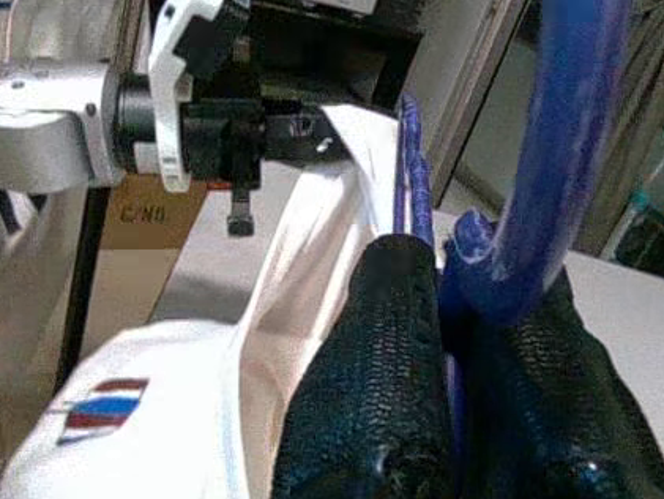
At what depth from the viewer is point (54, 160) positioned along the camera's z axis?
323 mm

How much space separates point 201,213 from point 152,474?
244mm

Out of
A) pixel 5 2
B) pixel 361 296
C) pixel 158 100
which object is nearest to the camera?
pixel 361 296

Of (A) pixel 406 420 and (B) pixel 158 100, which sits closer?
(A) pixel 406 420

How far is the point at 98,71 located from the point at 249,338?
15.2cm

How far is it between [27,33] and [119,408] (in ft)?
2.19

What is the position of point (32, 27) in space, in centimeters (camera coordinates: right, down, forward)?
(-37.3, -27.8, 80.7)

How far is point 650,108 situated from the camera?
4.012ft

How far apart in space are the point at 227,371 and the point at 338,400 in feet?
0.86

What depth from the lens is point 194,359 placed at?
0.32 metres

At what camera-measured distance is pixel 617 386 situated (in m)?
0.07

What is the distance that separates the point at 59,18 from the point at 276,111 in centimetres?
61.5

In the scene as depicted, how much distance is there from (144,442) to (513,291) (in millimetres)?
262

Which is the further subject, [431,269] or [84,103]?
[84,103]

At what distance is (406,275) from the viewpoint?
76 millimetres

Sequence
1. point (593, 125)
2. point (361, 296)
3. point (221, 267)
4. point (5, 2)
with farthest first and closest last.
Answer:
point (5, 2)
point (221, 267)
point (361, 296)
point (593, 125)

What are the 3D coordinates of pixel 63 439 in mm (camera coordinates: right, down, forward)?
(-115, 81, 295)

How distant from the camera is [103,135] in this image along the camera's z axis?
12.63 inches

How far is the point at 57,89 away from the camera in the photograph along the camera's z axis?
12.38 inches

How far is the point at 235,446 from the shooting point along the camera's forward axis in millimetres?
296

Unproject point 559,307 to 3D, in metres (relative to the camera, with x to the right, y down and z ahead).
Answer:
(0.025, 0.006, 0.069)

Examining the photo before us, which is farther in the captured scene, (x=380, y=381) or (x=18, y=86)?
(x=18, y=86)

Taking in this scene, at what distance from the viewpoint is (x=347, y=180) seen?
1.076 ft
